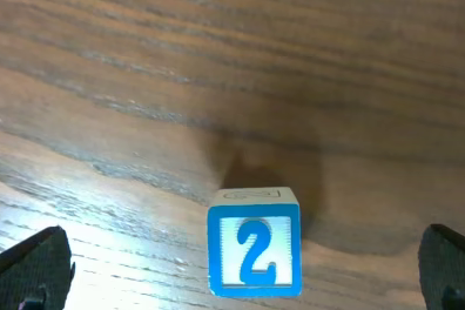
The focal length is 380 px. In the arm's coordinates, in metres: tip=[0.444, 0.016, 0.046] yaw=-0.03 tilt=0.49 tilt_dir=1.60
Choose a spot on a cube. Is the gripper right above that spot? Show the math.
Cube: pixel (255, 213)
Where the gripper would land: (241, 230)
Error right in the image ≈ 0.005 m
Error up in the image ≈ 0.005 m
Image right, in the arm's axes = (cos(yaw), sin(yaw)) = (cos(-0.03), sin(-0.03)) = (1.000, -0.030)
Image up, in the arm's axes = (-sin(yaw), cos(yaw)) = (0.030, 1.000)
Move = error right · image right + error up · image up = 0.005 · (1.000, -0.030) + 0.005 · (0.030, 1.000) = (0.005, 0.005) m
Goal = tip + move = (0.444, 0.016) + (0.005, 0.005) = (0.449, 0.021) m
Distance to move = √(0.005² + 0.005²) = 0.007 m
Lined up (within 0.02 m)? 0.007 < 0.02, so yes
